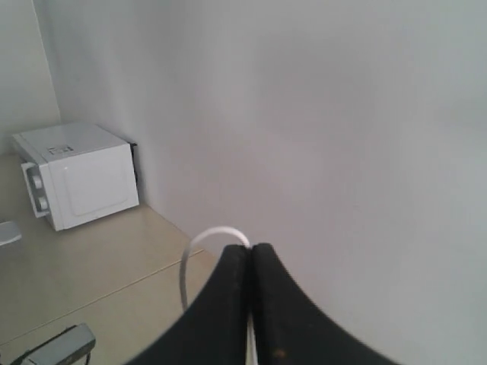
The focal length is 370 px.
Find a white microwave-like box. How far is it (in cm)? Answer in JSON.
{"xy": [76, 176], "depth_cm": 123.9}
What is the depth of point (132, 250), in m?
1.166
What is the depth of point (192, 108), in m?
0.936
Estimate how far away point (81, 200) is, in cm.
127.6
